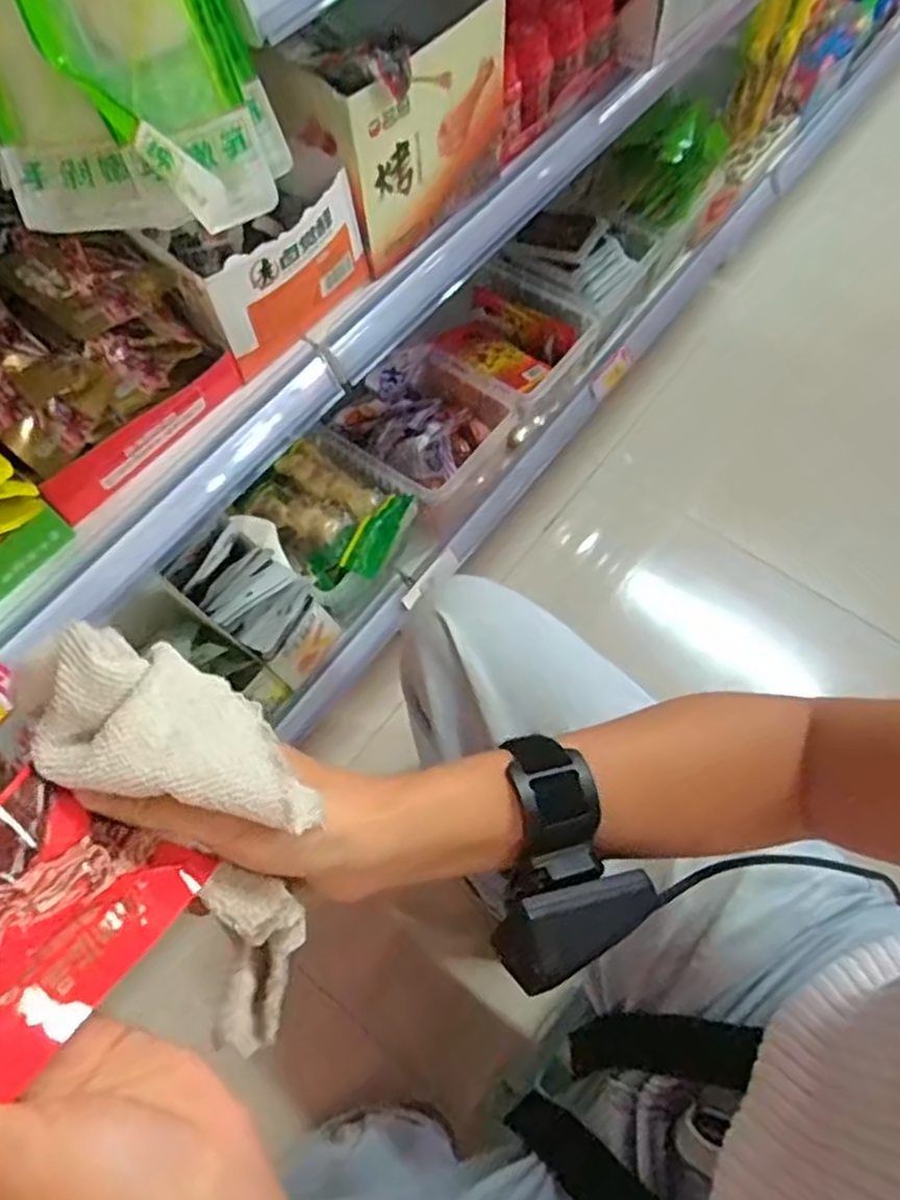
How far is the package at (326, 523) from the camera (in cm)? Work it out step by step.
Edge pixels: (271, 465), (387, 561)
Actual size ≈ 16.0 cm
Size in the image = √((387 - 271)² + (561 - 465)²) = 151 px
Focal length ≈ 740 px
Depth = focal length × actual size / size in the image = 740 × 16.0 / 151 = 78.4 cm
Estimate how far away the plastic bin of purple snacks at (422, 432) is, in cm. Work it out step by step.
Edge pixels: (352, 394), (485, 478)
Actual size ≈ 18.1 cm
Size in the image = √((485 - 352)² + (478 - 394)²) = 157 px
Depth = focal length × actual size / size in the image = 740 × 18.1 / 157 = 85.3 cm
